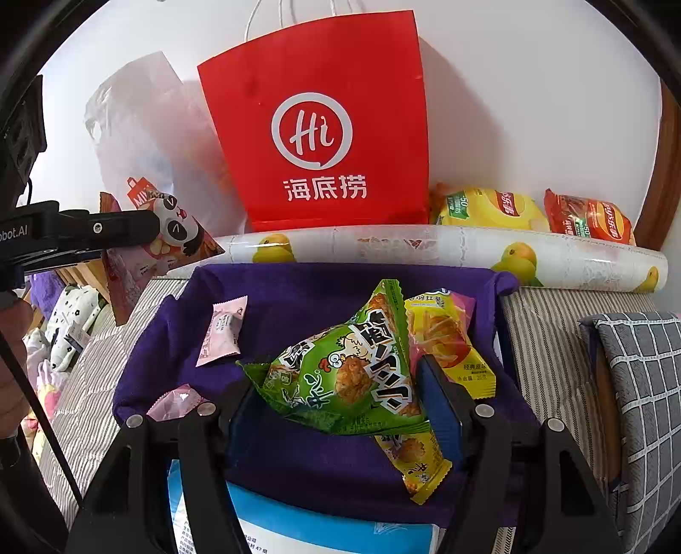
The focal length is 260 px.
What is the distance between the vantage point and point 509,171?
295 millimetres

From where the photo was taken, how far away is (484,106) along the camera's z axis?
0.241m

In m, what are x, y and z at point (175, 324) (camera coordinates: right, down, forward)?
(-0.180, 0.036, 0.233)

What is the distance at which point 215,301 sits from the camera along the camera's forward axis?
0.277 meters

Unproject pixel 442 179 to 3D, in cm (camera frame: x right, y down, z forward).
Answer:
(13.7, -15.8, 33.4)

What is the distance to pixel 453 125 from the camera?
274mm

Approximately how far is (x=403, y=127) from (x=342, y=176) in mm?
81

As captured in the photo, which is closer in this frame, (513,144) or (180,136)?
(180,136)

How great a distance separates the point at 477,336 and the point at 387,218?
0.509 ft

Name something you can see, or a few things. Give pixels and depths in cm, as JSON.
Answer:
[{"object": "green snack bag", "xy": [349, 374], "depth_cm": 8.6}]

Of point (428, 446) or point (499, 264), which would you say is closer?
point (428, 446)

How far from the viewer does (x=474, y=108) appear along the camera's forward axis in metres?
0.247

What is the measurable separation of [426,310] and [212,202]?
0.299 metres

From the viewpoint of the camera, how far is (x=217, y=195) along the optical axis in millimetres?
306

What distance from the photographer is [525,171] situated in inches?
11.26

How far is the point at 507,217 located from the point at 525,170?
110 mm

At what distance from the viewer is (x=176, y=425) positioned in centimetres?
6.4
